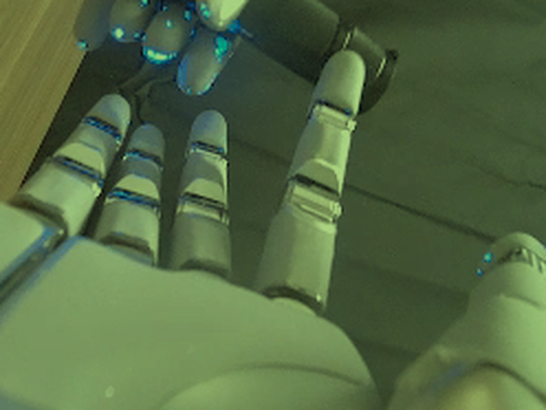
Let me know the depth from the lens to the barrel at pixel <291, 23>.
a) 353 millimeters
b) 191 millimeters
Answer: b) 191 millimeters
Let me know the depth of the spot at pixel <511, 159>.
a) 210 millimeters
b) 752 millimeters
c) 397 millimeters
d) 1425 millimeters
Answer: b) 752 millimeters
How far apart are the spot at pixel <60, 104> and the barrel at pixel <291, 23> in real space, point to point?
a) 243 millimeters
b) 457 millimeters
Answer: b) 457 millimeters
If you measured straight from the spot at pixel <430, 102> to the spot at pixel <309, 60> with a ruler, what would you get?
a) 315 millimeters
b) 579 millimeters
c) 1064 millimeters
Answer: b) 579 millimeters
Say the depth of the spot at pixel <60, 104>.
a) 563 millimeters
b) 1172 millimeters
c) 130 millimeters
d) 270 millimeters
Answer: a) 563 millimeters
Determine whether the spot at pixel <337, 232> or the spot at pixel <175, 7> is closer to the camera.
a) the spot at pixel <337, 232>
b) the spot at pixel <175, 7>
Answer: b) the spot at pixel <175, 7>
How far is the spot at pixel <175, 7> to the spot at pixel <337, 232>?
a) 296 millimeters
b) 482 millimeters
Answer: b) 482 millimeters
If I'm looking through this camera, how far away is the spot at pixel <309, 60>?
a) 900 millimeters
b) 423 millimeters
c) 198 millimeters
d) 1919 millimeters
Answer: c) 198 millimeters
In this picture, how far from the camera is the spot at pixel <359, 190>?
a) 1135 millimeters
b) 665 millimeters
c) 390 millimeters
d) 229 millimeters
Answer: b) 665 millimeters
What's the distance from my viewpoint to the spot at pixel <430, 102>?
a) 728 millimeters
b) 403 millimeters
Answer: a) 728 millimeters
